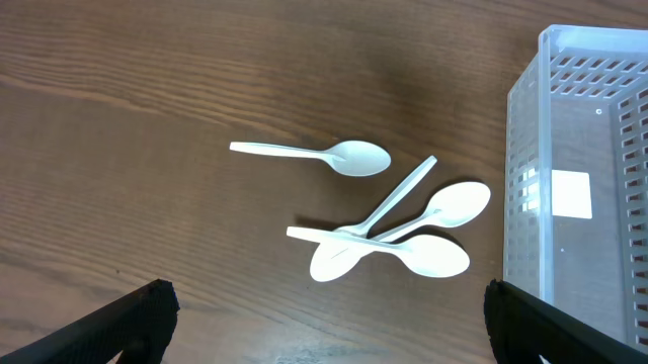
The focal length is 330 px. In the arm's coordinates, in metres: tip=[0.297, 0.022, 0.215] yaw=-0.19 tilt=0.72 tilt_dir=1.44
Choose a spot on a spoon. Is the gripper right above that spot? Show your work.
Spoon: at (432, 257)
Going straight down, the gripper lands at: (336, 278)
Error right in the picture ≈ 0.089 m
Error up in the picture ≈ 0.019 m
Picture right, in the arm's axes = (cos(yaw), sin(yaw)) = (cos(-0.19), sin(-0.19)) = (0.982, -0.189)
Picture up, in the arm's axes = (-sin(yaw), cos(yaw)) = (0.189, 0.982)
Move = error right × picture right + error up × picture up = 0.089 × (0.982, -0.189) + 0.019 × (0.189, 0.982) = (0.091, 0.002) m
Goal = tip + move = (0.297, 0.022) + (0.091, 0.002) = (0.388, 0.024) m
Length of the move = √(0.091² + 0.002²) = 0.091 m
Lined up (within 0.02 m)? 0.091 ≥ 0.02, so no
